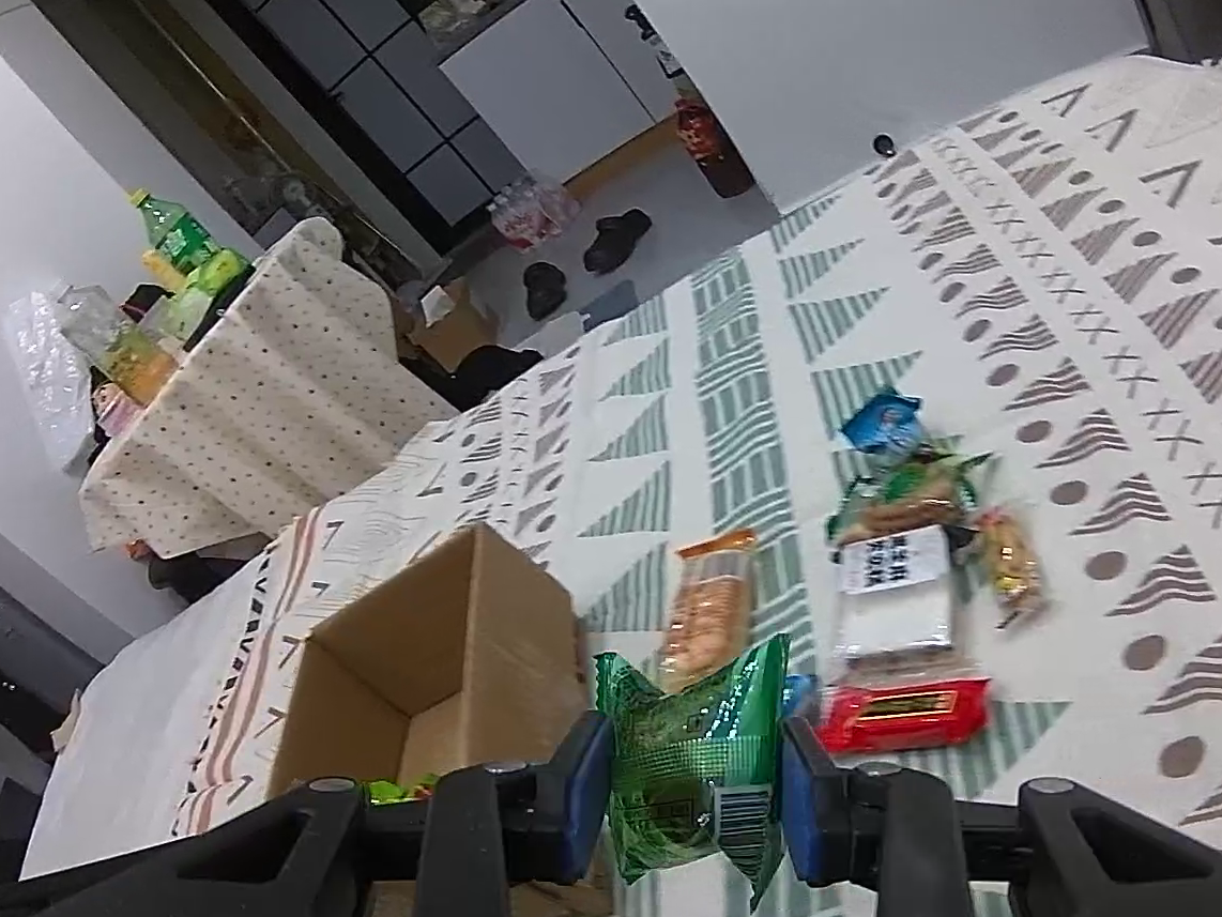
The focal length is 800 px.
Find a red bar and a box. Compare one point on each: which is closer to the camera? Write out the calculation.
Red bar: at (904, 712), depth ≈ 29.3 cm
Box: at (502, 607), depth ≈ 38.7 cm
Depths: 29.3 < 38.7
Answer: red bar
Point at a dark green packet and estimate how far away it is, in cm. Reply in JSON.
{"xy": [696, 754], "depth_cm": 12.9}
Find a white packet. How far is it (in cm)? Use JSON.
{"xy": [892, 595], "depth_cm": 32.9}
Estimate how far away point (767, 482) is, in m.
0.465
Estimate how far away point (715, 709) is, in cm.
13.4
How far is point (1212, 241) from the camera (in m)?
0.355
